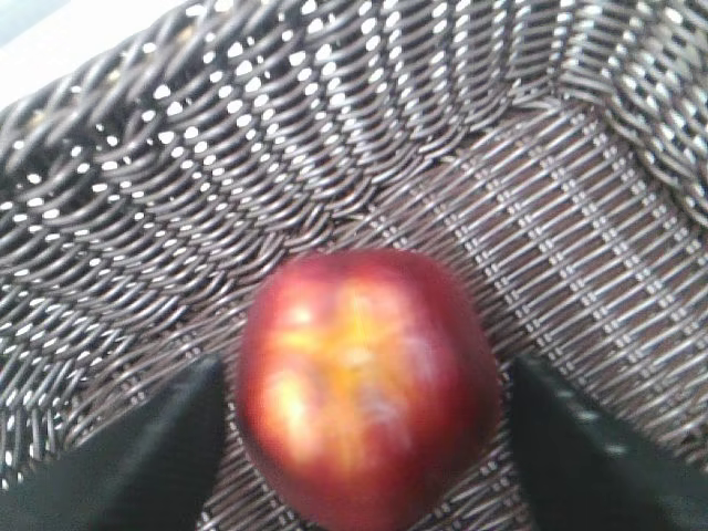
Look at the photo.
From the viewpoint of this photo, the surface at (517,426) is 0.115 metres away.
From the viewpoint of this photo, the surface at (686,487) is 0.071 metres away.
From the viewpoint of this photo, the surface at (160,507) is 0.086 metres away.
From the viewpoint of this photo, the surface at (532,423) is 0.106 metres away.
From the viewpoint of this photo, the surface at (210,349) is 0.195 metres away.
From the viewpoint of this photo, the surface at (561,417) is 0.093 metres away.
